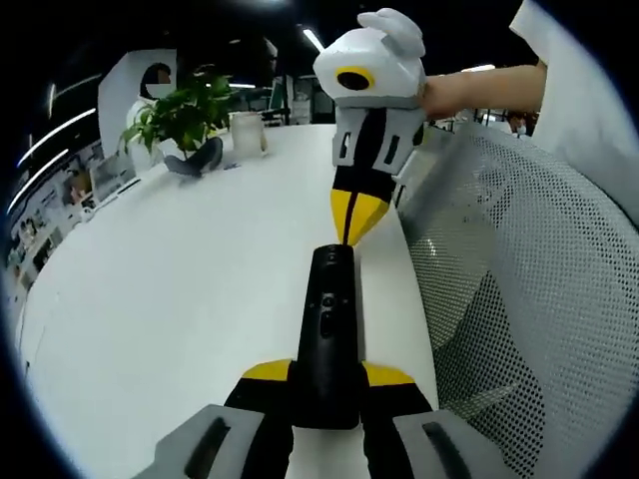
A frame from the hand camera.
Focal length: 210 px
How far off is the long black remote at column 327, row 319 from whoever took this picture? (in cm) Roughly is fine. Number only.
13

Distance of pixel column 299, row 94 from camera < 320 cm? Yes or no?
no

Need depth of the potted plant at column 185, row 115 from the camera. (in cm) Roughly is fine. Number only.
35

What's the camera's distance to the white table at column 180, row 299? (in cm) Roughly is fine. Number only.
16

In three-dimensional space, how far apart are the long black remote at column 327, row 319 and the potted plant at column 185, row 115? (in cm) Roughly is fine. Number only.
60

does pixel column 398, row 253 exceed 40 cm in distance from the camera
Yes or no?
no

